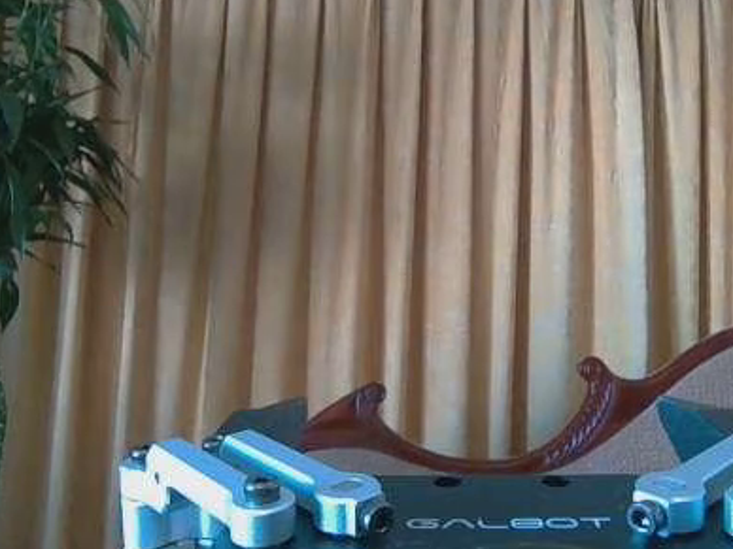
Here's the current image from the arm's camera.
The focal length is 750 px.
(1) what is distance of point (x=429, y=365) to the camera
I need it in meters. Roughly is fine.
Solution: 2.4 m.
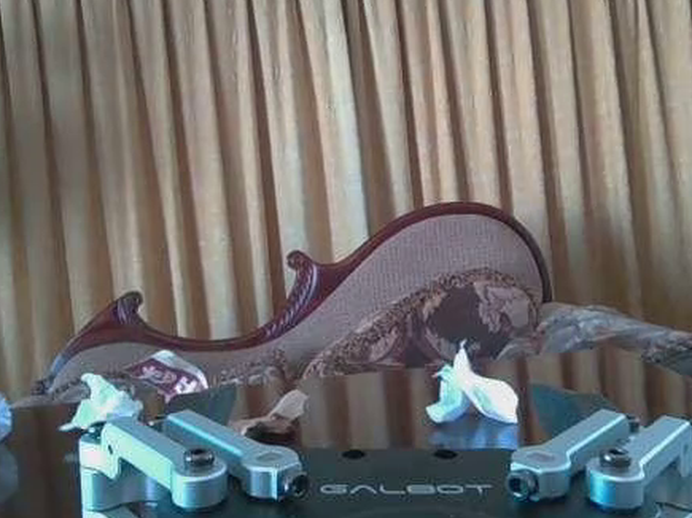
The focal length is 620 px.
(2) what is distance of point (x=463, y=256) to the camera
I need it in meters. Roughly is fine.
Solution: 2.0 m.
